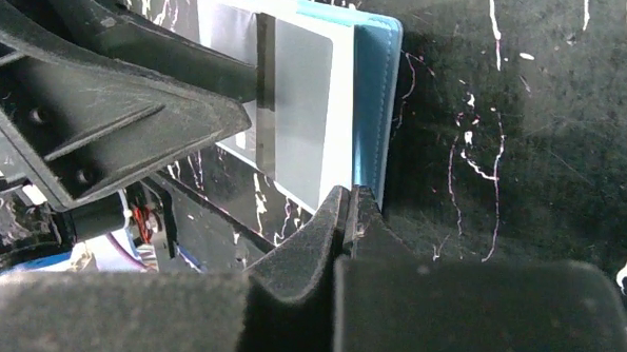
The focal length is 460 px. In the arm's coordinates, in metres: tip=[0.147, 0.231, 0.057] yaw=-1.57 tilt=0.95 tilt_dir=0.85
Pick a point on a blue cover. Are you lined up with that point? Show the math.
Blue cover: pixel (377, 28)
Going straight down, the gripper lands at: (434, 163)
Gap right in the image ≈ -0.022 m
Gap up in the image ≈ 0.050 m
Image right, in the arm's axes = (cos(yaw), sin(yaw)) = (cos(-1.57), sin(-1.57)) = (0.001, -1.000)
Image up, in the arm's axes = (-sin(yaw), cos(yaw)) = (1.000, 0.001)
Move = gap right × image right + gap up × image up = -0.022 × (0.001, -1.000) + 0.050 × (1.000, 0.001) = (0.050, 0.022) m
Goal = tip + move = (0.147, 0.231) + (0.050, 0.022) = (0.197, 0.253) m
Distance to move = √(0.050² + 0.022²) = 0.055 m
Lined up (within 0.02 m)? 0.055 ≥ 0.02, so no
